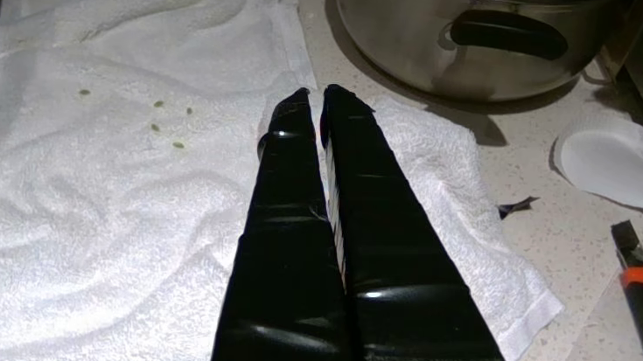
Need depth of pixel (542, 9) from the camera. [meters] 0.393 meters
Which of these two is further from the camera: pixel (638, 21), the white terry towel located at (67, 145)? pixel (638, 21)
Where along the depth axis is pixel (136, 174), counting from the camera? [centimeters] 38.8 centimeters
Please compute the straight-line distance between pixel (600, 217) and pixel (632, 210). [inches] 1.2 inches
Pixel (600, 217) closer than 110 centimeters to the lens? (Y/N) Y
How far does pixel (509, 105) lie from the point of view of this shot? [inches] 19.6 inches
